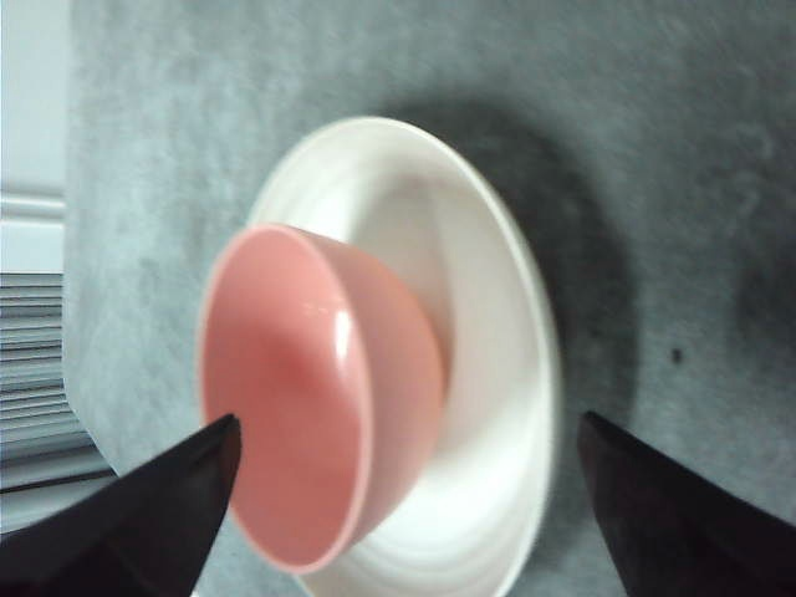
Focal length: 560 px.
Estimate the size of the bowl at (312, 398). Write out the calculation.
True size: about 10.0 cm
Edge pixels: (275, 225), (366, 530)
Size in pixels = sqrt((366 - 275)^2 + (530 - 225)^2) = 318 px
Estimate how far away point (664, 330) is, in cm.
15.4
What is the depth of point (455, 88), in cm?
21.1
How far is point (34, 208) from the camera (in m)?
1.285
